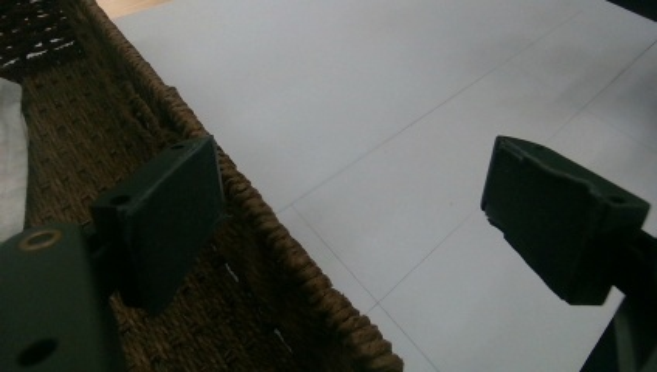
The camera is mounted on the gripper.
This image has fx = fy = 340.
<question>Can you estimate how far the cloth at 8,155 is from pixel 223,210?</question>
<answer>220 mm</answer>
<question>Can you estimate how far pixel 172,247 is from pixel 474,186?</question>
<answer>249 mm</answer>
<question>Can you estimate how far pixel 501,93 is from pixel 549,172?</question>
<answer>306 mm</answer>
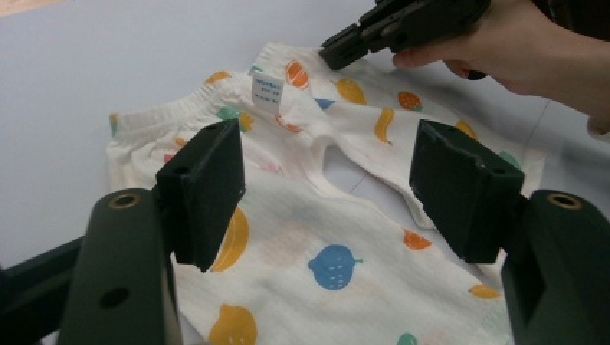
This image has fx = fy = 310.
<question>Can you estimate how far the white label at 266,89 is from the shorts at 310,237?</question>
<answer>110 mm</answer>
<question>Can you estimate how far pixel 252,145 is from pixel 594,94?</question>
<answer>256 mm</answer>
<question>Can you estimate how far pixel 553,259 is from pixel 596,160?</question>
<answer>342 mm</answer>
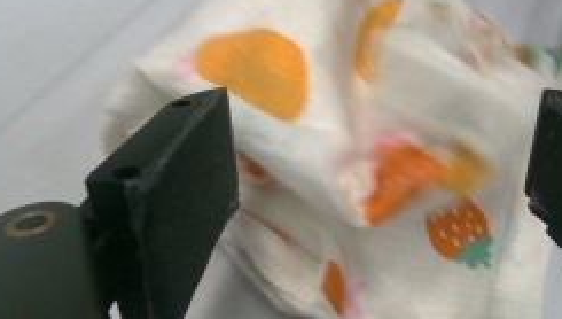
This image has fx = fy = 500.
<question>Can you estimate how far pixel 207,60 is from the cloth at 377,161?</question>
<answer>48 mm</answer>
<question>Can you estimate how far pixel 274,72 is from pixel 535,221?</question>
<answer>110 mm</answer>
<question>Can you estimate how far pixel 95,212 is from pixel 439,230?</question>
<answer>107 mm</answer>
